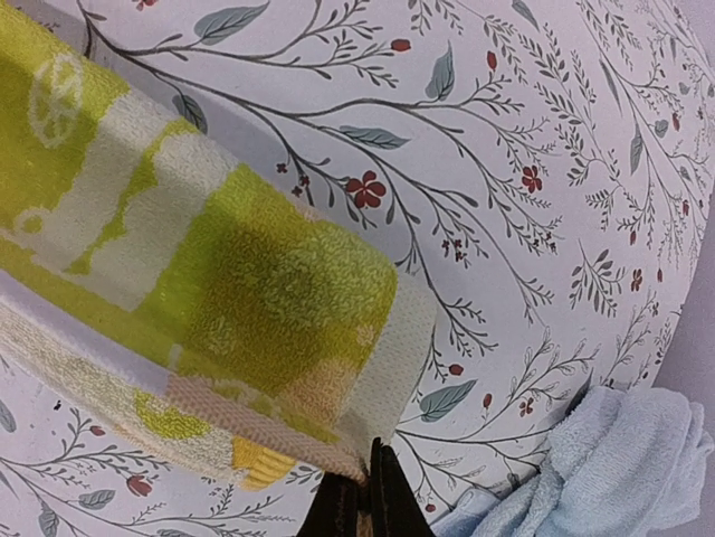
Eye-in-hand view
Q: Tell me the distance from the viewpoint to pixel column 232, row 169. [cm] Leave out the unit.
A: 12.9
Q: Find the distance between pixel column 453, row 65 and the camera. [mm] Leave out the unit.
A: 157
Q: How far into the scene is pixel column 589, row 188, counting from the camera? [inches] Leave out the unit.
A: 7.6
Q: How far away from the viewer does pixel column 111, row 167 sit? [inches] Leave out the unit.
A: 4.5
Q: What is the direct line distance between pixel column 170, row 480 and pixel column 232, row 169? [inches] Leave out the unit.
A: 5.3
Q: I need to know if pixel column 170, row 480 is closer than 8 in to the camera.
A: yes
